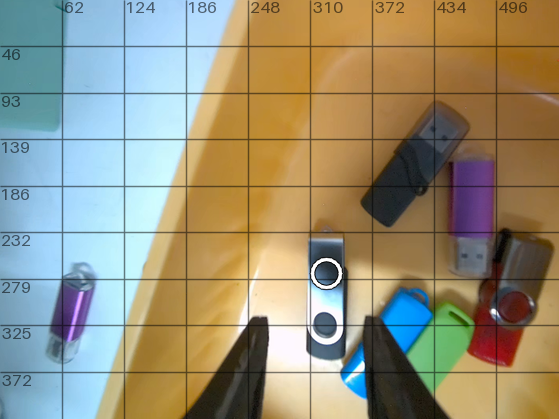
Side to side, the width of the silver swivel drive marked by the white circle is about 19 mm.
